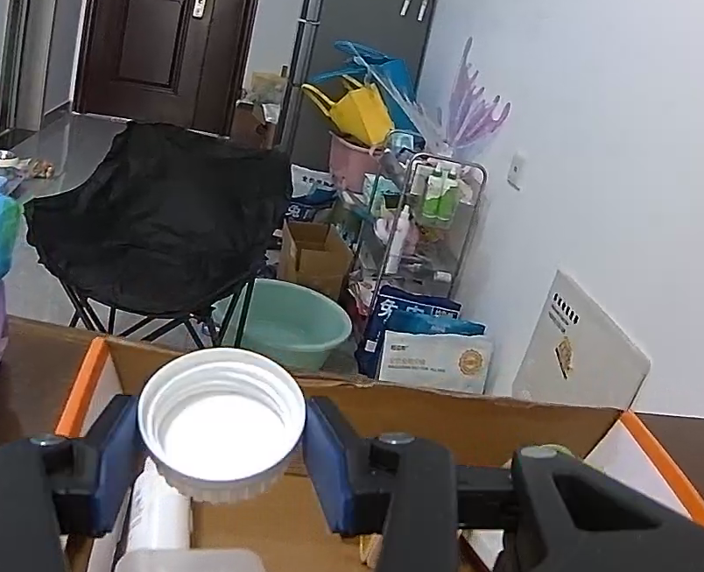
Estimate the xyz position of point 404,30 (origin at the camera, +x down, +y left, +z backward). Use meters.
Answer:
(-1.129, -0.267, -2.774)

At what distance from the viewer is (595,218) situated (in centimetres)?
137.6

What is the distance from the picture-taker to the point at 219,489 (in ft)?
0.424

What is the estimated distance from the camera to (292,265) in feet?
7.283

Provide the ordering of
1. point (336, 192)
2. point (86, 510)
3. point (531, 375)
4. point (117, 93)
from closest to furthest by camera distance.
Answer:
point (86, 510) < point (531, 375) < point (336, 192) < point (117, 93)

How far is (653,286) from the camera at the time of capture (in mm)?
1145

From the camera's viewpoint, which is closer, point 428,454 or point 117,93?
point 428,454

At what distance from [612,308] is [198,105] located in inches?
147.81

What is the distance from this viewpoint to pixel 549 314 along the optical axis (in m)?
1.482

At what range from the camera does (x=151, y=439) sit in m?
0.130

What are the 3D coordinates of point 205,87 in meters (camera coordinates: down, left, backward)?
(-1.392, 1.000, -4.350)

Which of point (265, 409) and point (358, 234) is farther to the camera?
point (358, 234)

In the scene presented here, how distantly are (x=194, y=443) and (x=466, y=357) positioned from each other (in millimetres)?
1603

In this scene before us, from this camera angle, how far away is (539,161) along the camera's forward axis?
167.3cm

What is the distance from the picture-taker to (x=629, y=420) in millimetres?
394

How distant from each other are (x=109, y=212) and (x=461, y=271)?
109.5 cm

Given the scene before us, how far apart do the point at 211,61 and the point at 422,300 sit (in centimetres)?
303.3

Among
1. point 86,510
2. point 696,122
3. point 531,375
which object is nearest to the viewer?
point 86,510

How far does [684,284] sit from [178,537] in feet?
3.429

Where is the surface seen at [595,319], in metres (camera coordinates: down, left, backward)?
(0.072, -0.513, -1.303)

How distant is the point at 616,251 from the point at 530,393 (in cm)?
39.7

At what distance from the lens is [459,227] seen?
1982mm

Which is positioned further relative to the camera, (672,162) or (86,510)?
(672,162)
